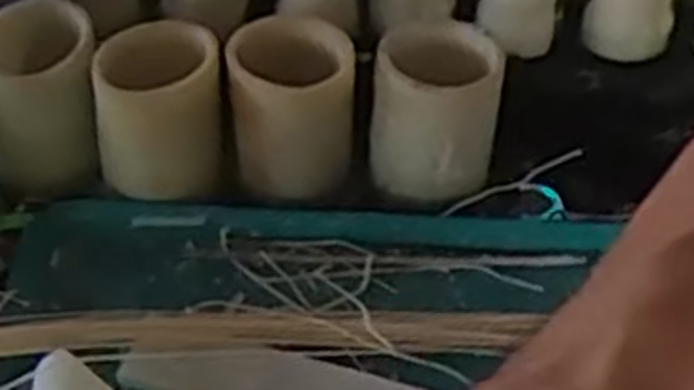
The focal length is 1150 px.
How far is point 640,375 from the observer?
25.5cm

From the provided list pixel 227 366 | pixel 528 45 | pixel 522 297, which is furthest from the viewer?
pixel 528 45

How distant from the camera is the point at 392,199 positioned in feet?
2.695

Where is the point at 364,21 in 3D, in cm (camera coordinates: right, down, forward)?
(1.3, -12.9, 86.2)

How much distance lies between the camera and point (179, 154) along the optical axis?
77.9 cm

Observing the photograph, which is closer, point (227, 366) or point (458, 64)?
point (227, 366)

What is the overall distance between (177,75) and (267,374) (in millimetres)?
204

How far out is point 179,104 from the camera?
2.470 ft

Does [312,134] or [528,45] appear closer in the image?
[312,134]

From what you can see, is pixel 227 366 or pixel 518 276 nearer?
pixel 227 366

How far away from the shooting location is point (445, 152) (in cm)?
79.4

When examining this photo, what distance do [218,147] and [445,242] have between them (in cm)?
17.1

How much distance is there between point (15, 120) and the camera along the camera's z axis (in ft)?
2.650

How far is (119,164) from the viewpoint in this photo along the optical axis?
80.6cm

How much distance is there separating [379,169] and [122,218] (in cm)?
18.7

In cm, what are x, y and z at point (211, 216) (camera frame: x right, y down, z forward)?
(-9.6, 1.5, 80.7)

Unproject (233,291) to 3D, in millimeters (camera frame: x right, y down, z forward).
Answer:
(-77, 66, 774)

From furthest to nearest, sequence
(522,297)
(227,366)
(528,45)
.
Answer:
(528,45) → (522,297) → (227,366)

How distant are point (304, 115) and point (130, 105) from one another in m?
0.116

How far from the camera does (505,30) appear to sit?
856 millimetres

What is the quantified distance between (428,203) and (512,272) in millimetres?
81

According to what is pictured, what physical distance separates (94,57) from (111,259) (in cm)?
14.1

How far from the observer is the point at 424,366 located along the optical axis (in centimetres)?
72.0
